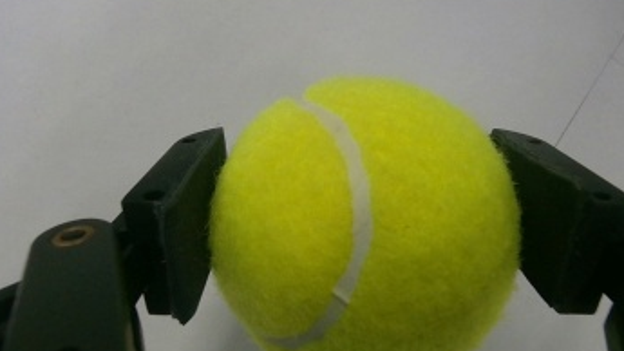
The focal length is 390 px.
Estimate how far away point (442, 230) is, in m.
0.074
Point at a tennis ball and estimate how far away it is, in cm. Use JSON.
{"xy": [364, 239], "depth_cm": 7.4}
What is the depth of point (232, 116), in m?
0.157
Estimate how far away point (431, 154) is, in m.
0.078
